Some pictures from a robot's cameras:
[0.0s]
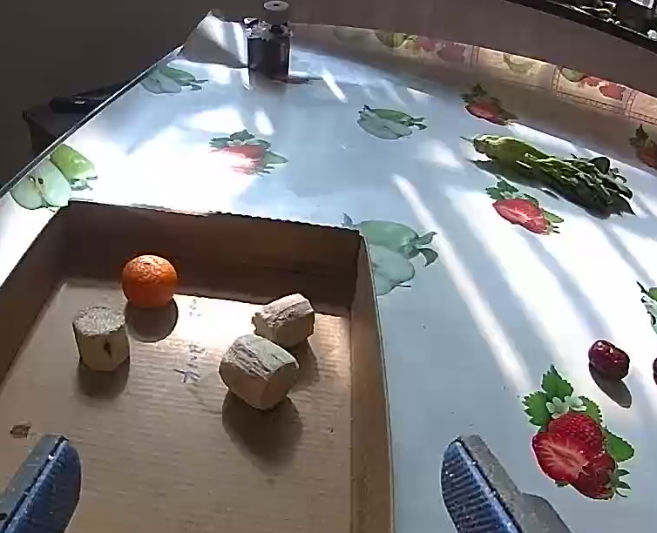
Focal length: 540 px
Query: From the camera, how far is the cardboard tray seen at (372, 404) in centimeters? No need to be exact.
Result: Close to 26 cm.
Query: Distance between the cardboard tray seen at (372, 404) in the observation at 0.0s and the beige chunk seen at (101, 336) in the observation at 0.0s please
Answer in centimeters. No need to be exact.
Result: ~14 cm
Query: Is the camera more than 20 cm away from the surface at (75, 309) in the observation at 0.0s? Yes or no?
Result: yes
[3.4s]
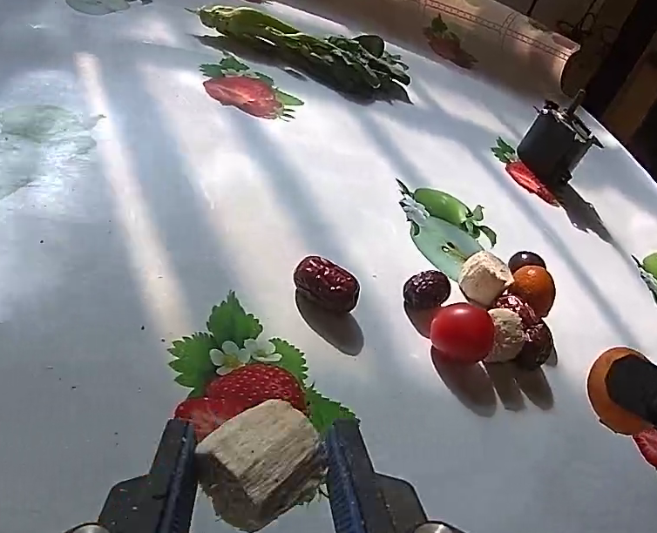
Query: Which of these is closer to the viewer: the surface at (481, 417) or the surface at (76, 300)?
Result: The closer one is the surface at (76, 300).
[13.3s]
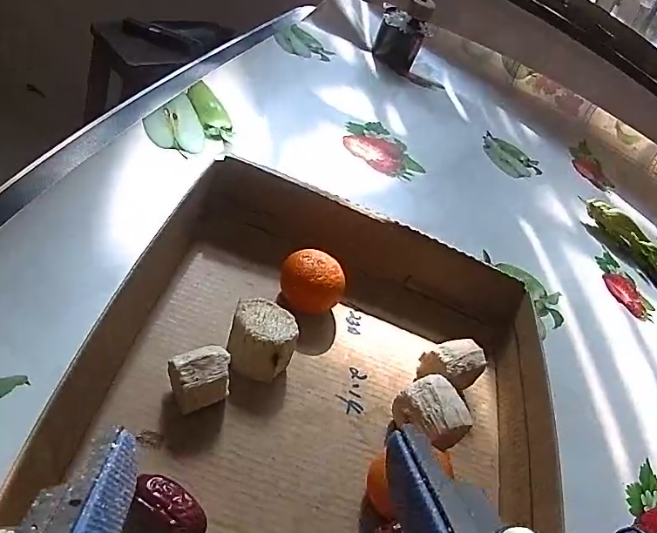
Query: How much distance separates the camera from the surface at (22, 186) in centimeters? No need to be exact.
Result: The camera is 25 cm from the surface at (22, 186).
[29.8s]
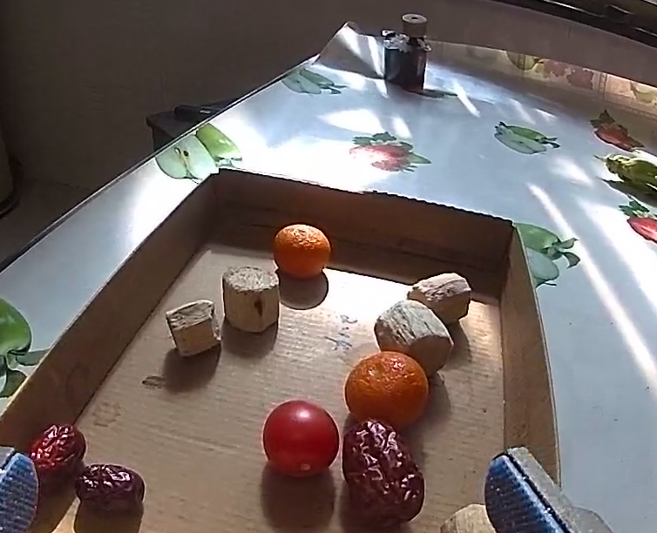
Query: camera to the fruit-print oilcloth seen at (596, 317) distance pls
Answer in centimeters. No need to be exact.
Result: Close to 32 cm.
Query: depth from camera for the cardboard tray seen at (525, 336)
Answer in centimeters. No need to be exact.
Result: I'd say 26 cm.
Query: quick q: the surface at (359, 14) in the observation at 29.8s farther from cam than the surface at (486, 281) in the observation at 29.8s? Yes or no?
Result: yes
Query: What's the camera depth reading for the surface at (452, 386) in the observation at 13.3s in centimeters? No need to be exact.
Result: Roughly 26 cm from the viewpoint.
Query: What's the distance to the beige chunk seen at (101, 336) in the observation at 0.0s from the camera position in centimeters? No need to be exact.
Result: The camera is 26 cm from the beige chunk seen at (101, 336) in the observation at 0.0s.
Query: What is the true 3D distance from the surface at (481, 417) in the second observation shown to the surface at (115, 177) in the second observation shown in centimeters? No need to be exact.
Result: Best guess: 22 cm.
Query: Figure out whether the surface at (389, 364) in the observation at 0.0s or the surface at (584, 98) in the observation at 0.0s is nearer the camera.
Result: The surface at (389, 364) in the observation at 0.0s, I think.
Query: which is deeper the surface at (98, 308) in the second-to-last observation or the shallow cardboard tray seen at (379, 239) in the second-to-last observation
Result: I think the shallow cardboard tray seen at (379, 239) in the second-to-last observation.
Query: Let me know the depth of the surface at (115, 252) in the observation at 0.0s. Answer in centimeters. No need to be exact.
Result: Somewhere near 34 cm.
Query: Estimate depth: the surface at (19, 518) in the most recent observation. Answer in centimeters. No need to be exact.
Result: I'd say 9 cm.
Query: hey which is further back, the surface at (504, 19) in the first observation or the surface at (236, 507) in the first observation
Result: The surface at (504, 19) in the first observation is farther.
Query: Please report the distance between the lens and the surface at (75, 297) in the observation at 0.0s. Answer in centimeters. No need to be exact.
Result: Depth: 31 cm.
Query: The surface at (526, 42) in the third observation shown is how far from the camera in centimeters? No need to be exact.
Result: It's roughly 119 cm from the lens.
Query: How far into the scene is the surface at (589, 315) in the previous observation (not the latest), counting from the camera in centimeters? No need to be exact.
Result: About 40 cm.
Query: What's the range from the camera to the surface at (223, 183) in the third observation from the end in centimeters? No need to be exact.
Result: Around 29 cm.
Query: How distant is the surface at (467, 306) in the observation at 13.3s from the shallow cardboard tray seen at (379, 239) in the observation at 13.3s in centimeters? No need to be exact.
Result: My estimate is 7 cm.
